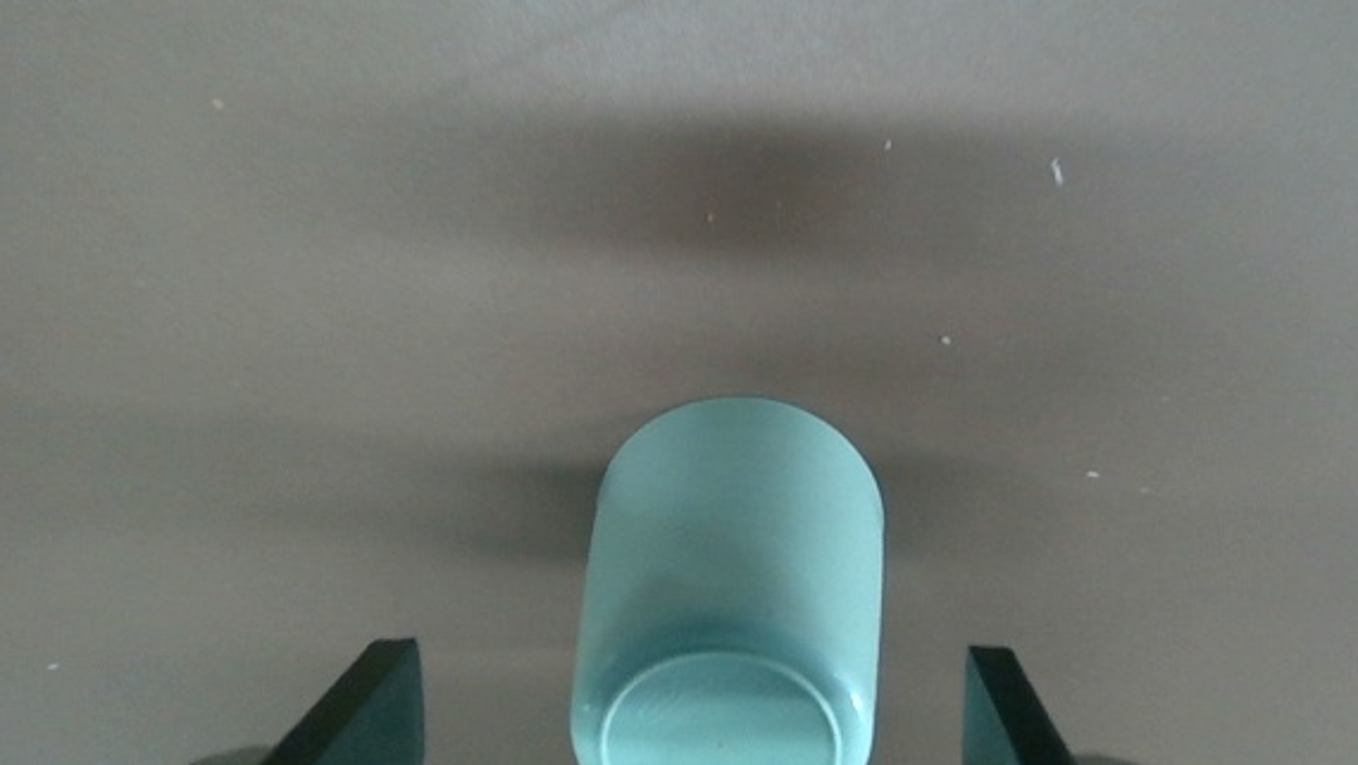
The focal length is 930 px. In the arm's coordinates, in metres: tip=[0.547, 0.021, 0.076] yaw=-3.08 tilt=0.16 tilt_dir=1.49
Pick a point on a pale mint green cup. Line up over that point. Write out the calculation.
Pale mint green cup: at (727, 637)
Going straight down, the gripper lands at: (703, 668)
Offset right in the image ≈ 0.005 m
Offset up in the image ≈ 0.012 m
Image right, in the arm's axes = (cos(yaw), sin(yaw)) = (cos(-3.08), sin(-3.08)) = (-0.998, -0.062)
Image up, in the arm's axes = (-sin(yaw), cos(yaw)) = (0.062, -0.998)
Move = offset right × image right + offset up × image up = 0.005 × (-0.998, -0.062) + 0.012 × (0.062, -0.998) = (-0.004, -0.012) m
Goal = tip + move = (0.547, 0.021) + (-0.004, -0.012) = (0.543, 0.009) m
Length of the move = √((-0.004)² + (-0.012)²) = 0.013 m
Lined up already (within 0.02 m)? 0.013 < 0.02, so yes
